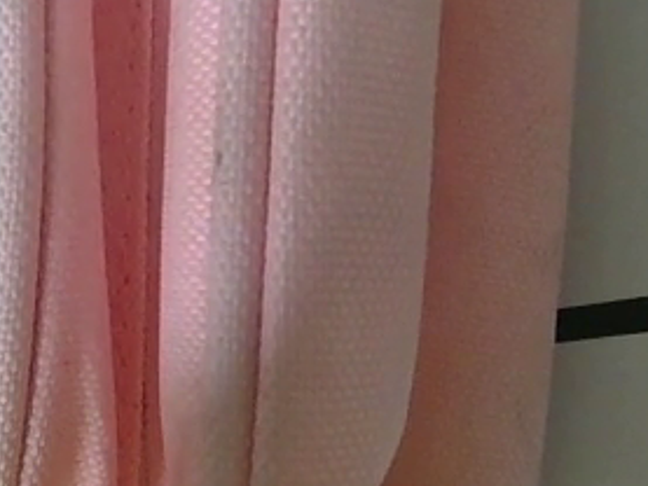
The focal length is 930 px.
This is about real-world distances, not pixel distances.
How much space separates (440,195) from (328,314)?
0.087ft

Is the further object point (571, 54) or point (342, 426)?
point (571, 54)

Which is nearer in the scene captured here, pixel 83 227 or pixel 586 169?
pixel 83 227

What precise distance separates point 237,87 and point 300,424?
2.8 cm

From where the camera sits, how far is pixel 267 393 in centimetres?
7.5

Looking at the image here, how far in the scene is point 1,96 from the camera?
0.089m

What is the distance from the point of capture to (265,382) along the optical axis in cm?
7.5

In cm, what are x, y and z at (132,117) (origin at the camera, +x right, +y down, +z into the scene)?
(-2.1, -1.4, 9.8)

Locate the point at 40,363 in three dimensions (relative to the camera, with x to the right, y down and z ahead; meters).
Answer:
(-0.029, 0.012, 0.092)

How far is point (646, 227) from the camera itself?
0.111 m

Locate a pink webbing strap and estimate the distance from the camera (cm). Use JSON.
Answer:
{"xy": [314, 167], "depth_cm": 7.5}

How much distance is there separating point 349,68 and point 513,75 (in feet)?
0.099

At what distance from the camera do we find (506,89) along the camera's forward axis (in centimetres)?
10.0

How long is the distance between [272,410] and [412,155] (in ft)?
0.082

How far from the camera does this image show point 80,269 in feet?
0.307

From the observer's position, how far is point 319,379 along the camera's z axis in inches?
3.05

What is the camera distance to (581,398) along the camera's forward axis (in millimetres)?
114
